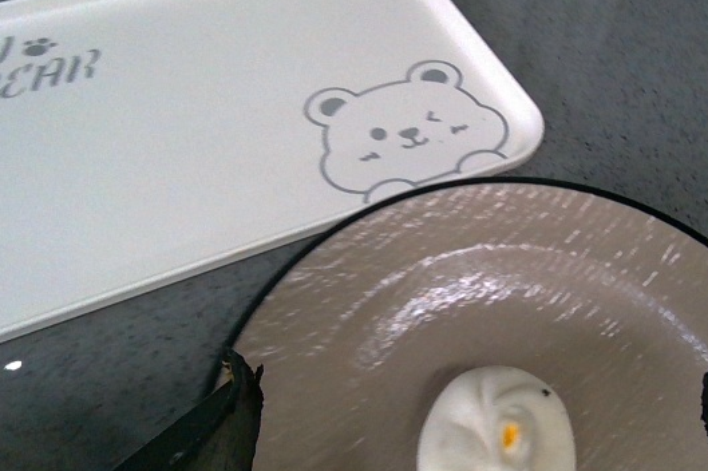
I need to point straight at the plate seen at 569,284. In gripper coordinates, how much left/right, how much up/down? 49 millimetres to the right, 42 millimetres down
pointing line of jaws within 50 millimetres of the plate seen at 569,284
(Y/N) N
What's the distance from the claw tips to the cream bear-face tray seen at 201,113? ~296 millimetres
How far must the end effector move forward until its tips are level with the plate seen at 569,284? ~111 millimetres
